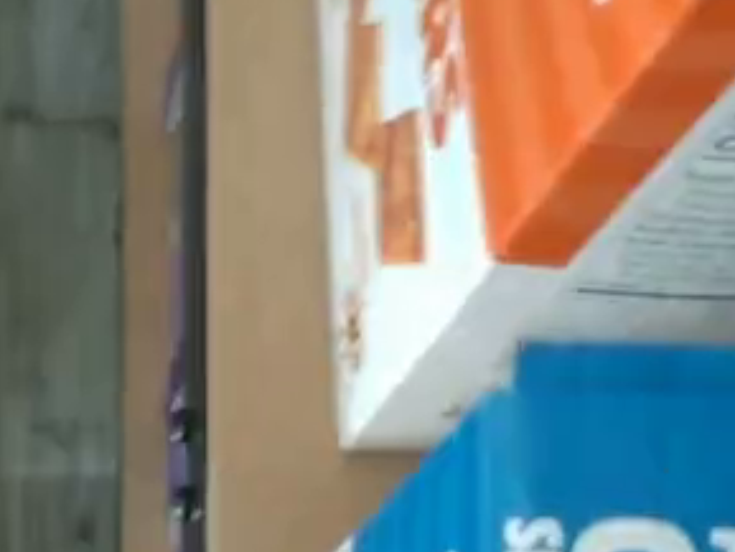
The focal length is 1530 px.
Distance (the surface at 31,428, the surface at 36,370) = 0.043 m
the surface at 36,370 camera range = 1.079 m
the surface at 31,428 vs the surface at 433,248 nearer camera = the surface at 433,248
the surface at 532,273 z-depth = 0.227 m
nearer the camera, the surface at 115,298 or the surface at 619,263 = the surface at 619,263
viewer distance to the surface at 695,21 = 0.158 m
